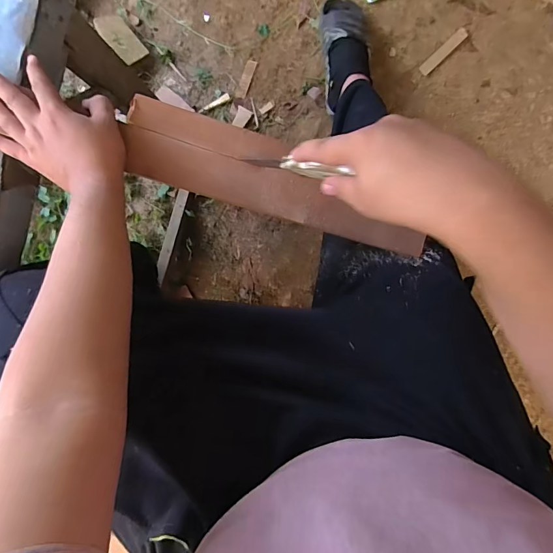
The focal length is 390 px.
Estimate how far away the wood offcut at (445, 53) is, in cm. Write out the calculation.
Edges: (421, 73), (466, 30)
Physical size ≈ 15.4 cm
Apparent size = sqrt((466 - 421)^2 + (73 - 30)^2) = 62 px
Depth = focal length * physical size / apparent size = 390 * 15.4 / 62 = 96.9 cm
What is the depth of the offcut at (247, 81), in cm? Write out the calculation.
Edges: (252, 59), (239, 98)
Physical size ≈ 10.8 cm
Apparent size = sqrt((252 - 239)^2 + (98 - 59)^2) = 41 px
Depth = focal length * physical size / apparent size = 390 * 10.8 / 41 = 102.7 cm
